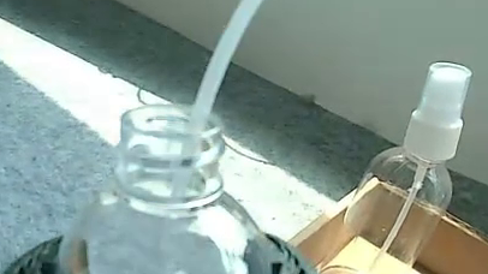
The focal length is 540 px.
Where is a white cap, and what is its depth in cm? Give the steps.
Position in the image: (433, 136)
Edge pixels: (426, 159), (451, 63)
Size in the image = √((451 − 426)² + (159 − 63)²) = 99 px
Real size ≈ 4.3 cm
Distance from the camera = focal length × real size / size in the image = 540 × 4.3 / 99 = 23.5 cm
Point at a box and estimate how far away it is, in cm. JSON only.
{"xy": [459, 260], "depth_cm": 32.7}
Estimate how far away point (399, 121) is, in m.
0.47
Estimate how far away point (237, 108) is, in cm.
47.9
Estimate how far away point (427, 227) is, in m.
0.27
